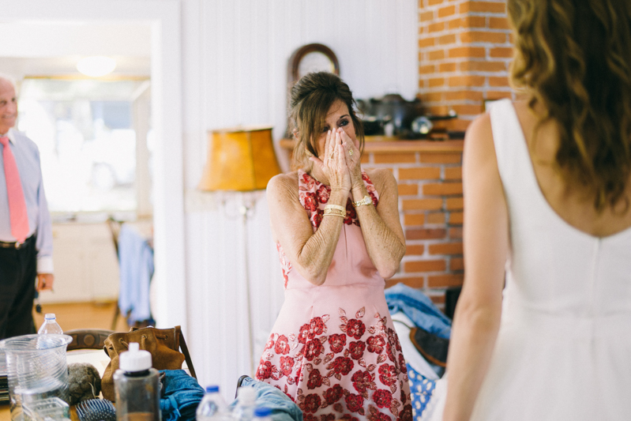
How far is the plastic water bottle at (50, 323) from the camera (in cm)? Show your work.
Edges: (37, 331), (63, 332)
Actual size ≈ 6.7 cm
Size in pixels = sqrt((63 - 37)^2 + (332 - 331)^2) = 26 px
Focal length ≈ 550 px
Depth = focal length * actual size / size in pixels = 550 * 6.7 / 26 = 141.7 cm
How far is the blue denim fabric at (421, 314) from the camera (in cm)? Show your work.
Edges: (384, 293), (451, 324)
Actual size ≈ 34.9 cm
Size in pixels = sqrt((451 - 384)^2 + (324 - 293)^2) = 74 px
Depth = focal length * actual size / size in pixels = 550 * 34.9 / 74 = 259.4 cm
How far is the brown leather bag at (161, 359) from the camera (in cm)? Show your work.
Edges: (101, 384), (191, 359)
Actual size ≈ 23.1 cm
Size in pixels = sqrt((191 - 101)^2 + (384 - 359)^2) = 93 px
Depth = focal length * actual size / size in pixels = 550 * 23.1 / 93 = 136.6 cm
